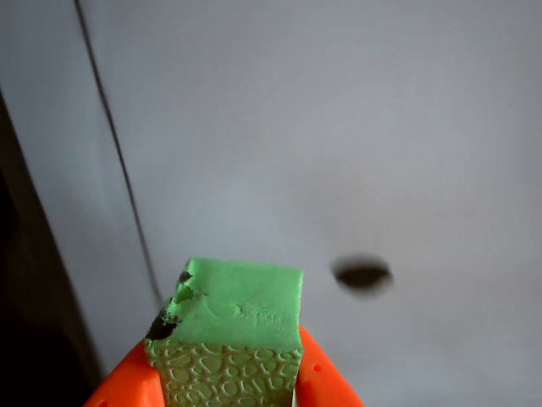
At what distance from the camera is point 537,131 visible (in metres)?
0.109

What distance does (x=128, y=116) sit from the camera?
0.396 feet

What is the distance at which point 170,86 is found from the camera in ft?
0.380

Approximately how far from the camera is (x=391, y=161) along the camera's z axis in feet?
0.394

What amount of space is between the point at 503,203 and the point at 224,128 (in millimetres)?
119

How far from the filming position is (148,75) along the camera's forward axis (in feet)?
0.375

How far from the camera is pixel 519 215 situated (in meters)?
0.122

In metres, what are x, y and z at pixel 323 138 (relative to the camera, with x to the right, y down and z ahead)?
(0.022, -0.028, 0.120)

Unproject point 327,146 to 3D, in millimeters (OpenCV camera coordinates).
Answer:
(24, -25, 120)

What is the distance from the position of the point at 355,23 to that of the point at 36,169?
0.471 feet

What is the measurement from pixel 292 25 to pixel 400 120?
53 mm

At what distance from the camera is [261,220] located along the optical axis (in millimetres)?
134

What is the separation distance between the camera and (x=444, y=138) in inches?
4.52

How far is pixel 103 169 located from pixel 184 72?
56 mm

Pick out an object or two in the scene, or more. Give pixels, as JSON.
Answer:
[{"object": "green colored block", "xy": [233, 326]}]
